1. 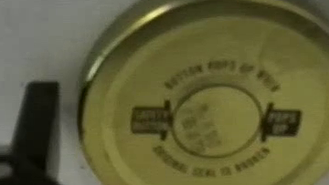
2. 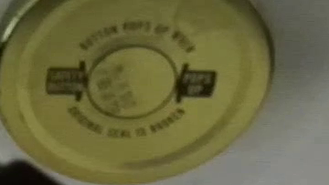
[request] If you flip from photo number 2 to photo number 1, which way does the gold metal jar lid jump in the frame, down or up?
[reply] down
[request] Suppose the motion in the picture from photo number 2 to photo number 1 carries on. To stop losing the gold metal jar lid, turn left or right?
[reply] right
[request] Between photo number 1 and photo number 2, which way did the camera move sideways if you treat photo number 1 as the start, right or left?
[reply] right
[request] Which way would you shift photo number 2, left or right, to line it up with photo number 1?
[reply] right
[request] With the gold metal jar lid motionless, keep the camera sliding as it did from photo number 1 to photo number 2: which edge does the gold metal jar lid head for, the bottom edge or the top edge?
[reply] the top edge
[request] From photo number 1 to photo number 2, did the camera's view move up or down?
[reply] down
